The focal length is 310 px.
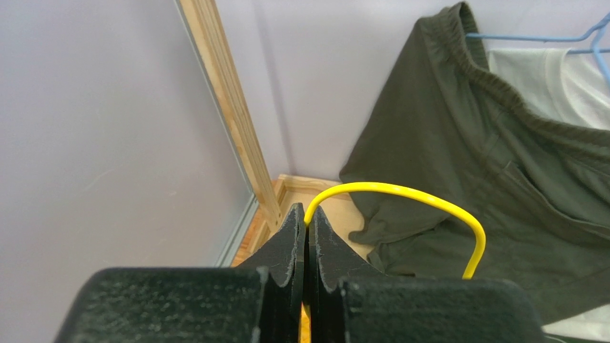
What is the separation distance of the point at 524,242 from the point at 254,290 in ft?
1.641

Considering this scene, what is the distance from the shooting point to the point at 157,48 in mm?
470

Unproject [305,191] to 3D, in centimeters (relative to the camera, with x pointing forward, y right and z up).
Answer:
(78.7, -0.9, -4.3)

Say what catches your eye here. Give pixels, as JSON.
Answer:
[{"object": "yellow cable", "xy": [401, 191]}]

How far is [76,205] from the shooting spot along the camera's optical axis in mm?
391

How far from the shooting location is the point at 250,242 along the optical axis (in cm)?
67.2

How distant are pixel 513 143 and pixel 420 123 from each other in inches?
6.10

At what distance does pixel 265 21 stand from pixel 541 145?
0.434 metres

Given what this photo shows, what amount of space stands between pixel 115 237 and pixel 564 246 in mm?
600

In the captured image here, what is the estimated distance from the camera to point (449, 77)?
1.339ft

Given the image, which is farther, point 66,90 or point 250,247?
point 250,247

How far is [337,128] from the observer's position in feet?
2.117

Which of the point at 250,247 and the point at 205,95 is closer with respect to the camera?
the point at 205,95

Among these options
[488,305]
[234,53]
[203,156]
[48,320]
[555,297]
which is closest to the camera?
[488,305]

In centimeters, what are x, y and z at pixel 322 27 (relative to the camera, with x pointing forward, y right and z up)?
(49.4, 2.2, 23.5)

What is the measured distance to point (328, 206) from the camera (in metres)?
0.762

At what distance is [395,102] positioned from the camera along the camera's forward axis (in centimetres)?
51.8

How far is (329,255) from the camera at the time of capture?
84 mm
